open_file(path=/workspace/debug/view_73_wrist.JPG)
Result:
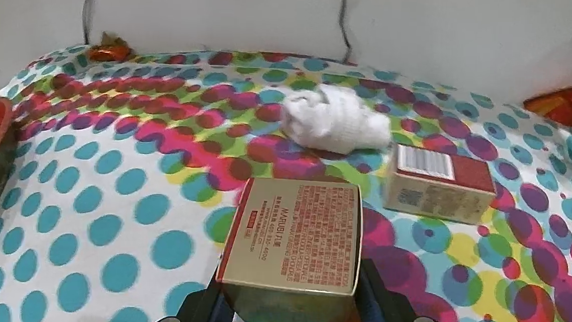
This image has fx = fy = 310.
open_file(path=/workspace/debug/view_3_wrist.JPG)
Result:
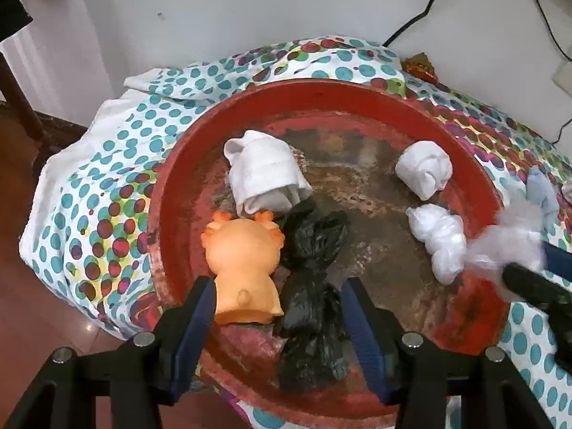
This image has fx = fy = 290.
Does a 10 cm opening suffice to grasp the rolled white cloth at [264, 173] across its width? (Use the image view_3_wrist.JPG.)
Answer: Yes.
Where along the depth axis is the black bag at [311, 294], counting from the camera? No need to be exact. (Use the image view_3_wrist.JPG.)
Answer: Roughly 18 cm.
